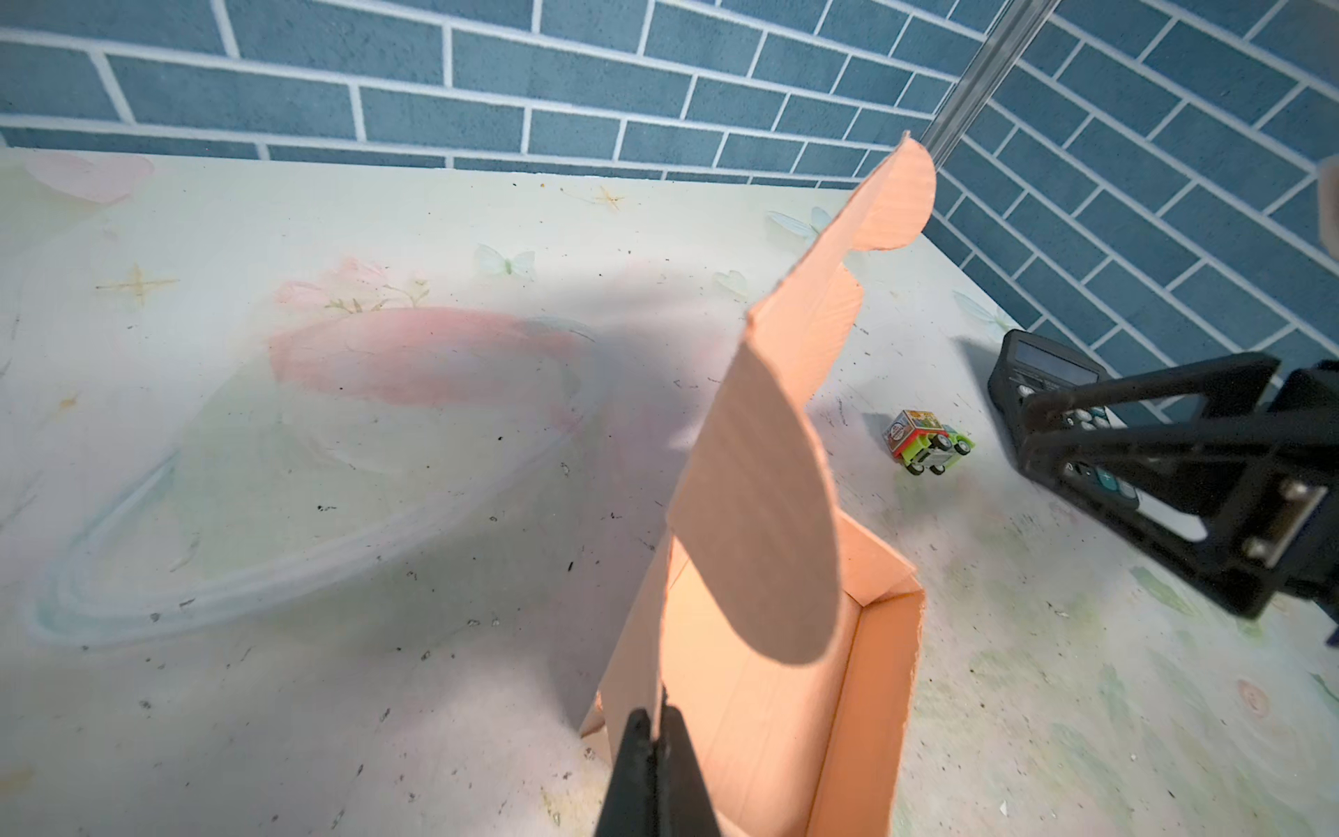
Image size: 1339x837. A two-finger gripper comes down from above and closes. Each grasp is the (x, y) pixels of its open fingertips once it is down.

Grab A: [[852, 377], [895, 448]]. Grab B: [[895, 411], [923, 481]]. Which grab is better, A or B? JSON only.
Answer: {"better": "B", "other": "finger_hits_object"}

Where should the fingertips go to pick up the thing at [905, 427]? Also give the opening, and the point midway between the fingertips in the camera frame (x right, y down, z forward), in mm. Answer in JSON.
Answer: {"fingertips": [[894, 407], [933, 488]], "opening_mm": 73, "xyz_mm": [203, -8, 364]}

